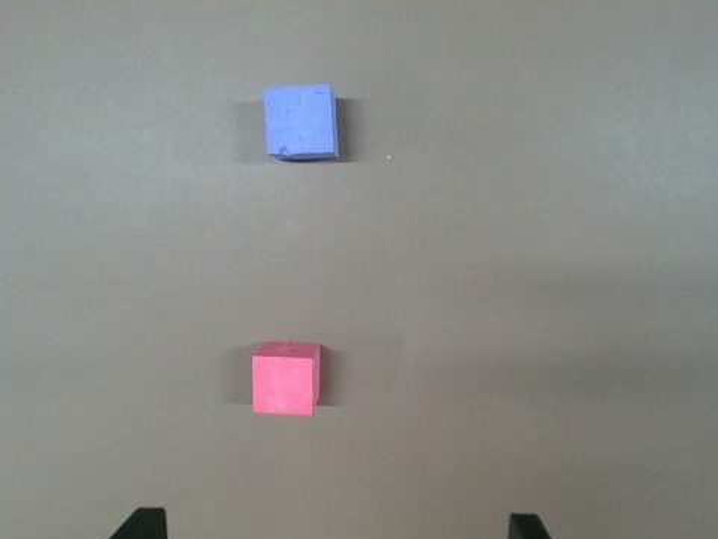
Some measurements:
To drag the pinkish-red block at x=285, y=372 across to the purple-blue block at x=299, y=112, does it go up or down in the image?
up
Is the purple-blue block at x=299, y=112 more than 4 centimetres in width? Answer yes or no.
yes
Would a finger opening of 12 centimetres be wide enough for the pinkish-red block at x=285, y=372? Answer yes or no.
yes
